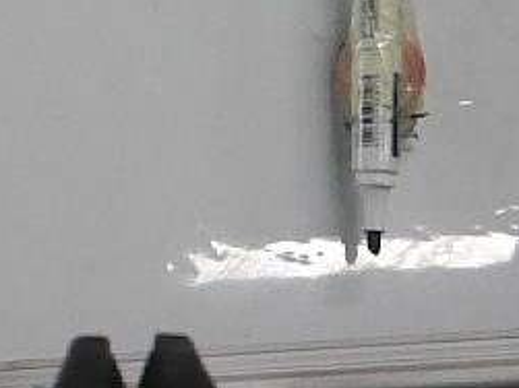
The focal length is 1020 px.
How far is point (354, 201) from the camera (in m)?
0.342
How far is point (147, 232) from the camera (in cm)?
33.8
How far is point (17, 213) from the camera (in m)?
0.339
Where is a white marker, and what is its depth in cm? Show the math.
Location: (379, 17)
Edges: (349, 48), (405, 47)
Apparent span = √((405 - 349)² + (48 - 47)²) = 56 px
Physical span ≈ 1.8 cm
Distance = focal length × physical span / apparent span = 1020 × 1.8 / 56 = 32.8 cm
